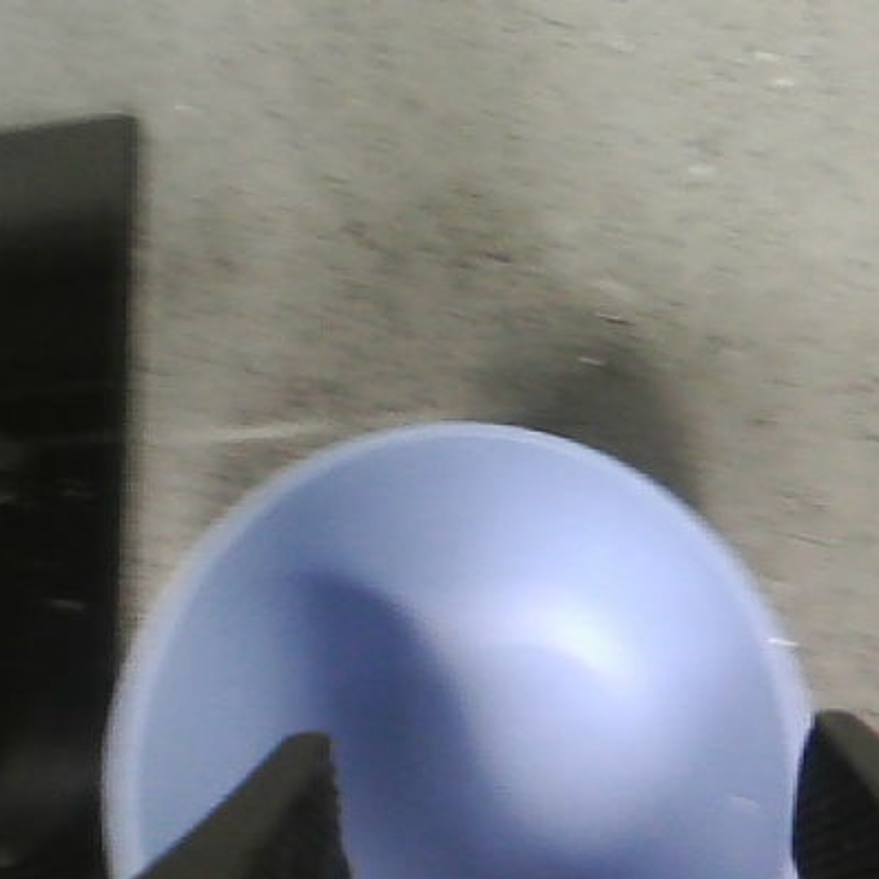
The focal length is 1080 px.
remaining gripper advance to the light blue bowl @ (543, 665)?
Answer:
The light blue bowl @ (543, 665) is 0.16 m ahead.
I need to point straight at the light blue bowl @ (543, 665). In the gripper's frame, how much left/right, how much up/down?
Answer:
Aligning the claw with the light blue bowl @ (543, 665) in the tool frame takes 0.01 m to the left and 0.07 m down.
